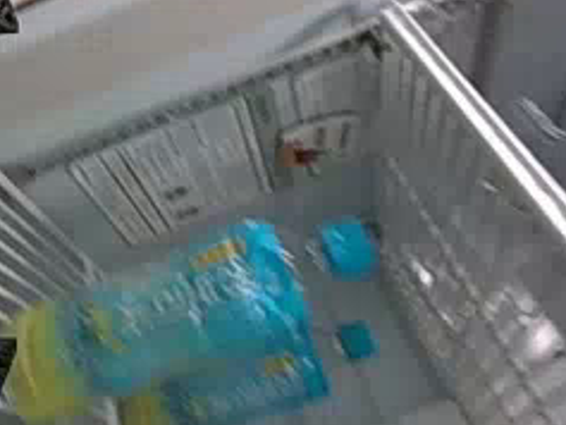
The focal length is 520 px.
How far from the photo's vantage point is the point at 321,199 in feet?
1.703

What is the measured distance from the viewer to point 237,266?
0.267 m

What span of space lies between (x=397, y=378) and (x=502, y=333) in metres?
0.205

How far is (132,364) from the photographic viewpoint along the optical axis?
0.863 ft

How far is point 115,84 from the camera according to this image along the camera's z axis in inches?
12.48

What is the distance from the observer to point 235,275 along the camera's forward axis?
0.265m

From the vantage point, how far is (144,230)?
1.505 ft

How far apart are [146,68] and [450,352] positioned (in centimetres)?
38.0

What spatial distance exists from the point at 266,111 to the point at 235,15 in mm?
89

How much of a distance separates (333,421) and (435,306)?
155 millimetres

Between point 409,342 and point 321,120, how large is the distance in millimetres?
274

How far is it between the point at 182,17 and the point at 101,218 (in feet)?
0.640

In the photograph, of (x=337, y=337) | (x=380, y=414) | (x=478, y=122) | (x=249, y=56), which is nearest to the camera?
(x=478, y=122)

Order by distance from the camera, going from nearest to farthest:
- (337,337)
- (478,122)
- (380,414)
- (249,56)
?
(478,122), (249,56), (337,337), (380,414)

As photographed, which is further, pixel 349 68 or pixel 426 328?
pixel 426 328

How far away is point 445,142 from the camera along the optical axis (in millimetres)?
319

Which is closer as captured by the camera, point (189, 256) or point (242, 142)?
point (189, 256)

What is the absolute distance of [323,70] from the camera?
1.226 feet

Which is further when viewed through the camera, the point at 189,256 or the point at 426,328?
the point at 426,328

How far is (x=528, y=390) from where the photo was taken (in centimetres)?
36.0

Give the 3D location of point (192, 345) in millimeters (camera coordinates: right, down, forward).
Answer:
(-47, 67, 263)

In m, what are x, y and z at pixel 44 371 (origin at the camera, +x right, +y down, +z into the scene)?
(-0.123, 0.082, 0.256)

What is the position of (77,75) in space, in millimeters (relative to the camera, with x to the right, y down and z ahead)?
(-127, -85, 302)
